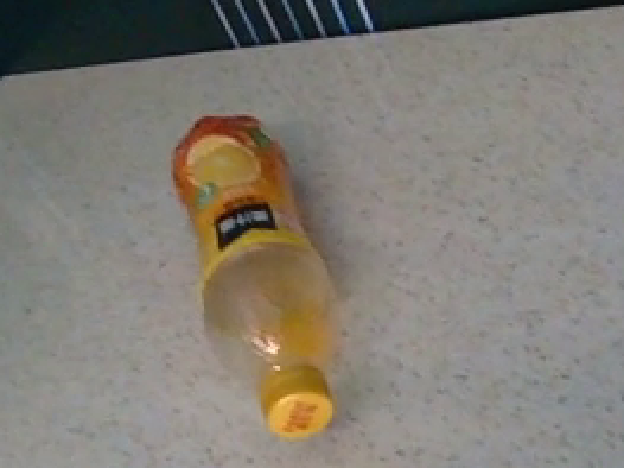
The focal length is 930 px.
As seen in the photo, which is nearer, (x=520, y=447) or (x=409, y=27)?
(x=520, y=447)

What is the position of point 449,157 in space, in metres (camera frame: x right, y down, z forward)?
(0.075, -0.040, 0.515)

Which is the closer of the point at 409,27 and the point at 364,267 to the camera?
the point at 364,267

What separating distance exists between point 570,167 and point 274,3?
27.1 centimetres

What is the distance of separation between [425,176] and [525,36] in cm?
11.7

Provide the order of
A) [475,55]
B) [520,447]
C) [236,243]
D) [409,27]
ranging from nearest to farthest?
[520,447], [236,243], [475,55], [409,27]

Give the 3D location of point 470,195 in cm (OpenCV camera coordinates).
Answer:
(8.2, -1.9, 48.7)

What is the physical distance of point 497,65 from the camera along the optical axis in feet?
1.82

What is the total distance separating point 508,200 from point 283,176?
118 millimetres

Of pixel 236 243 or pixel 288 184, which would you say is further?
pixel 288 184

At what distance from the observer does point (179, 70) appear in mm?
710

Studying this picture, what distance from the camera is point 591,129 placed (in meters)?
0.49

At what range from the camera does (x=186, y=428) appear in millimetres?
453

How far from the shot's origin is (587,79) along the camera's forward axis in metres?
0.52

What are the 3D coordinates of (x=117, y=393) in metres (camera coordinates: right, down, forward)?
(-0.104, 0.085, 0.492)

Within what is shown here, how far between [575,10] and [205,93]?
0.835 ft

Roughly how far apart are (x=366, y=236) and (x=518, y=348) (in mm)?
120

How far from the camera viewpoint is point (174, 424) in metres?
0.46

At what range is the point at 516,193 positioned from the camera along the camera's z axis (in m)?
0.47

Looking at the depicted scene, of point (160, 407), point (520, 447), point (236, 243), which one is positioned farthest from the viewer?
point (160, 407)

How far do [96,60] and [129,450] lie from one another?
409 mm

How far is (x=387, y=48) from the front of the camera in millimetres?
615

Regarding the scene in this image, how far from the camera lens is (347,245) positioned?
0.50 m
